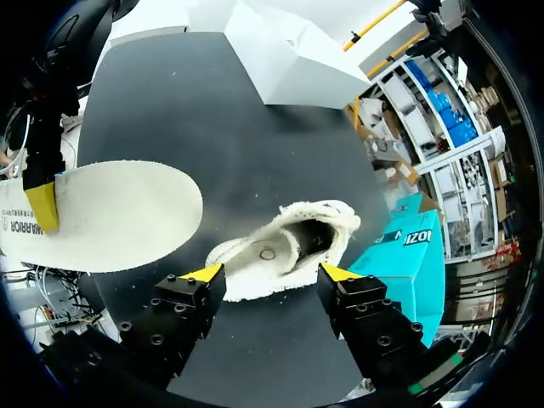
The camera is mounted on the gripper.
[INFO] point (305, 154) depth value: 35.5 cm
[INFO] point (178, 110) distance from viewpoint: 25.4 cm
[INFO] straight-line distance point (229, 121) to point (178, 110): 9.7 cm
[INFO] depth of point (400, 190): 159.5 cm
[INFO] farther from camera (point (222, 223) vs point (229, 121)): Point (229, 121)
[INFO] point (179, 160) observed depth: 23.9 cm
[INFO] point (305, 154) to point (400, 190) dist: 181.2 cm
